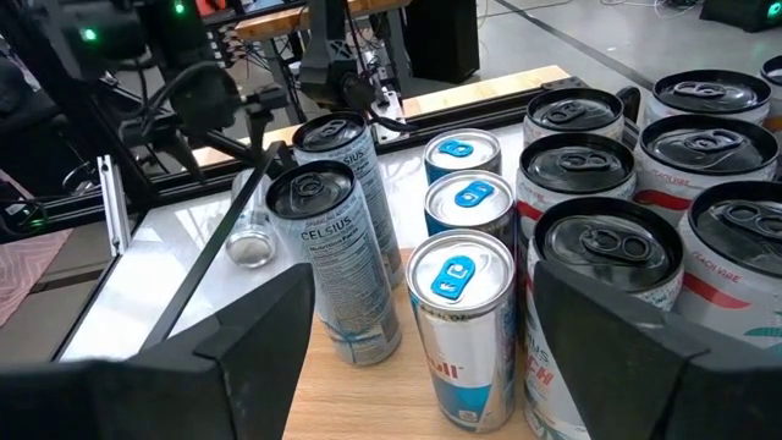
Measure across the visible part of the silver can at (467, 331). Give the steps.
Real size ≈ 4.8 cm
Opposite edges: (419, 331), (513, 331)
Size in pixels = 513 - 419 = 94 px
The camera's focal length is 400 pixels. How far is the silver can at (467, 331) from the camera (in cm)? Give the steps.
Depth = focal length · real size / size in pixels = 400 · 4.8 / 94 = 20.4 cm
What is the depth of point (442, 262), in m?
0.201
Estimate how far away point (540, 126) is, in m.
0.249
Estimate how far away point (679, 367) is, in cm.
6.1
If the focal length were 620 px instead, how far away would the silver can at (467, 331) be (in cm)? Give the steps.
Depth = focal length · real size / size in pixels = 620 · 4.8 / 94 = 31.7 cm
